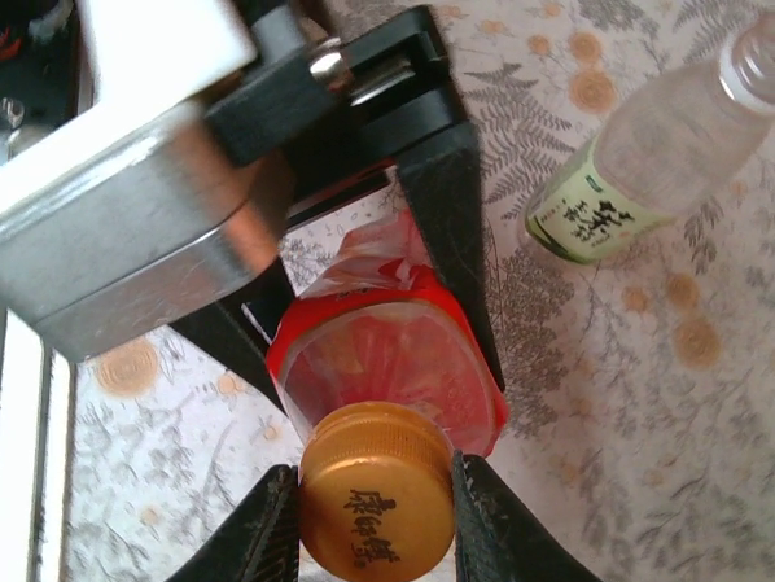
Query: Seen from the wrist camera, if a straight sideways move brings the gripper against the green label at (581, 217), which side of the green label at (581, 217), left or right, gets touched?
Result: Left
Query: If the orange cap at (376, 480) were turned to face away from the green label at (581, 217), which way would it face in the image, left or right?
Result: Left
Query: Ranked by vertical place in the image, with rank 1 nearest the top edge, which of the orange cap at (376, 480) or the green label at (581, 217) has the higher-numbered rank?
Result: The orange cap
